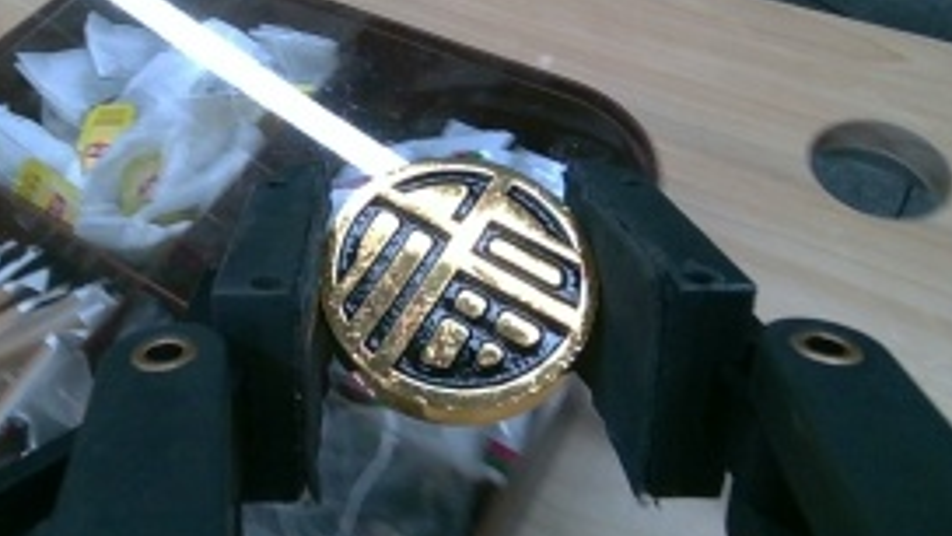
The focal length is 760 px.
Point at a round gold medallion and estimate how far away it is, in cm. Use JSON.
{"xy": [456, 299], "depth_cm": 8.8}
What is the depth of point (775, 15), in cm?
35.1
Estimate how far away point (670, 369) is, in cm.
7.4
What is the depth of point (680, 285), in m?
0.071
